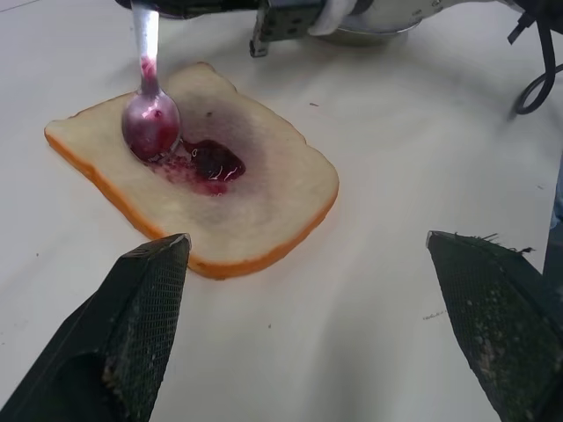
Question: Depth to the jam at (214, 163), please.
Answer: 17.7cm

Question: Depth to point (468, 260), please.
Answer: 8.3cm

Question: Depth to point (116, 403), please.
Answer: 6.0cm

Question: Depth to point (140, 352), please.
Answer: 6.8cm

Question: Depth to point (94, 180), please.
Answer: 17.0cm

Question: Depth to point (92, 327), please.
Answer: 6.1cm

